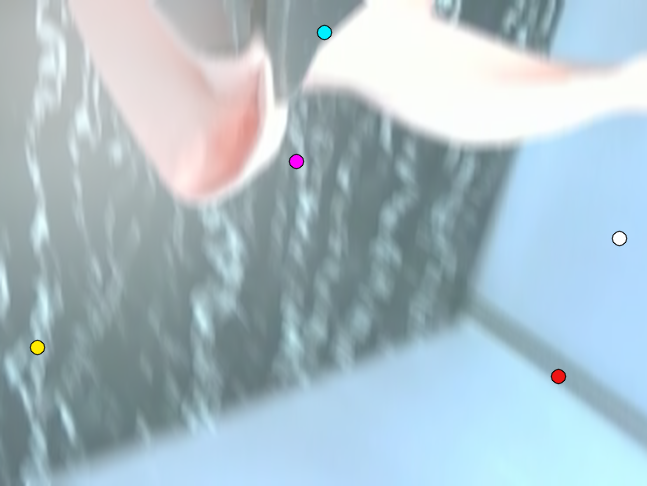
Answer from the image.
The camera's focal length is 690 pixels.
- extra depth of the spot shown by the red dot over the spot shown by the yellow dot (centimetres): 44.1
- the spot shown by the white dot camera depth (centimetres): 100.9
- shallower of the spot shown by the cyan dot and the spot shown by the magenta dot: spot shown by the cyan dot
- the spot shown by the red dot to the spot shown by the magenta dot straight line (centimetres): 59.7
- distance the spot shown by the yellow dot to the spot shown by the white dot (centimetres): 78.4
